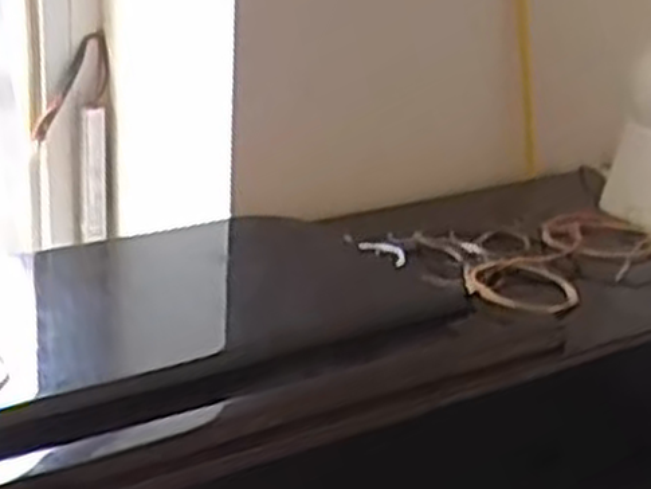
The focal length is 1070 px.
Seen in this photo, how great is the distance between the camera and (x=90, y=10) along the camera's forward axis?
2.683 ft

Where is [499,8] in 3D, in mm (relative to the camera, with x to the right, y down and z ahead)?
(127, -172, 793)

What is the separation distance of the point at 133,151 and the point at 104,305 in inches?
5.62

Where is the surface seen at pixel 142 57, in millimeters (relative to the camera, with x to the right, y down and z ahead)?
(-139, -143, 807)

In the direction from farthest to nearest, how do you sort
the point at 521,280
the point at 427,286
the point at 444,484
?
1. the point at 444,484
2. the point at 521,280
3. the point at 427,286

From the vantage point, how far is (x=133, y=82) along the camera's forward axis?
0.820 metres

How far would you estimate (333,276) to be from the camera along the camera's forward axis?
634 mm

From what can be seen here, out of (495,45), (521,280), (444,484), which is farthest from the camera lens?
(444,484)

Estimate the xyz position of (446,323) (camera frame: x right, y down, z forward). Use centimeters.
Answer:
(6.6, 4.3, 60.0)

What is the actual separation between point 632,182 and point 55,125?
435mm

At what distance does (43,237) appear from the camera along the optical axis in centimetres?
87.4

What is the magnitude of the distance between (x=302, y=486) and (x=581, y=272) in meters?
0.663

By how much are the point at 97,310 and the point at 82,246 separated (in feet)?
0.190

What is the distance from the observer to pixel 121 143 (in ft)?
2.769

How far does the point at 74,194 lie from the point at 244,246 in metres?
0.234

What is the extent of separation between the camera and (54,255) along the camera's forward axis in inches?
34.77

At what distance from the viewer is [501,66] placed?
0.804 metres

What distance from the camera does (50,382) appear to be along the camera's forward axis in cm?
89.1

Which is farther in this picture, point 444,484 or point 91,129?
point 444,484

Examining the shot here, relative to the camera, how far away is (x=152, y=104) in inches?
32.20

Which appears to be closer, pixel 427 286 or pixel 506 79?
pixel 427 286

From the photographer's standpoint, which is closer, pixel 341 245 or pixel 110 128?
pixel 341 245

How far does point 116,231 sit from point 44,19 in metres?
0.178
